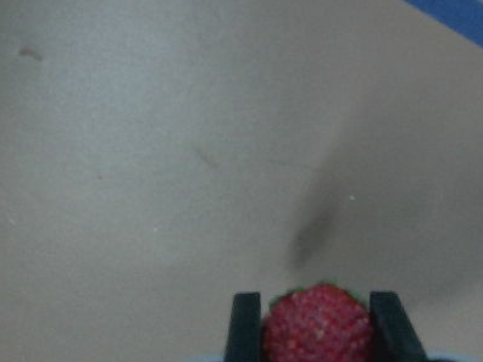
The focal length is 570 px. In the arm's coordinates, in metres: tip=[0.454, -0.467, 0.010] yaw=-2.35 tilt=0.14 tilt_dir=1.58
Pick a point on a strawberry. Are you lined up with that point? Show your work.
Strawberry: at (318, 354)
Where the gripper would land: (315, 328)
Error right in the picture ≈ 0.001 m
Error up in the picture ≈ 0.008 m (measured parallel to the ground, though from here the point appears below the landing spot)
Picture right, in the arm's axes = (cos(yaw), sin(yaw)) = (cos(-2.35), sin(-2.35)) = (-0.703, -0.711)
Picture up, in the arm's axes = (-sin(yaw), cos(yaw)) = (0.711, -0.703)
Move = error right × picture right + error up × picture up = 0.001 × (-0.703, -0.711) + 0.008 × (0.711, -0.703) = (0.005, -0.006) m
Target = tip + move = (0.454, -0.467) + (0.005, -0.006) = (0.459, -0.473) m
Length of the move = √(0.005² + (-0.006)²) = 0.008 m
Lined up (within 0.02 m)? 0.008 < 0.02, so yes
